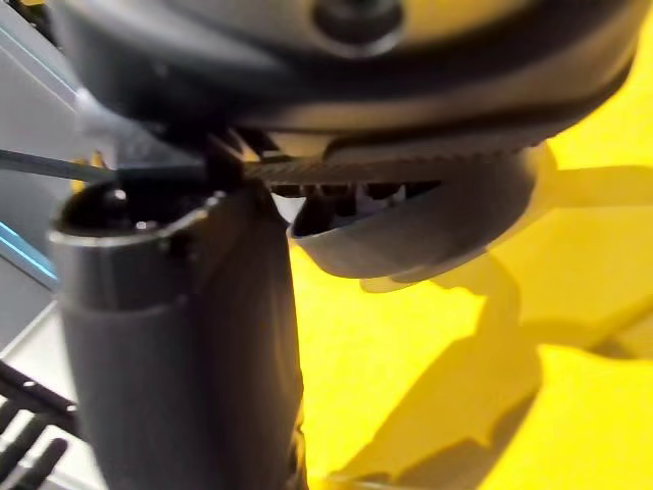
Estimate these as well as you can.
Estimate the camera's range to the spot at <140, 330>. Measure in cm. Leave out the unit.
3.9
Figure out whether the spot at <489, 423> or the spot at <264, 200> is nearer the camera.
spot at <264, 200>
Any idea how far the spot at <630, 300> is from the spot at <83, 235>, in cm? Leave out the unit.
17.3
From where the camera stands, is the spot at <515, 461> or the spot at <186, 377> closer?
spot at <186, 377>
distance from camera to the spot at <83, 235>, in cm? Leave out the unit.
3.7
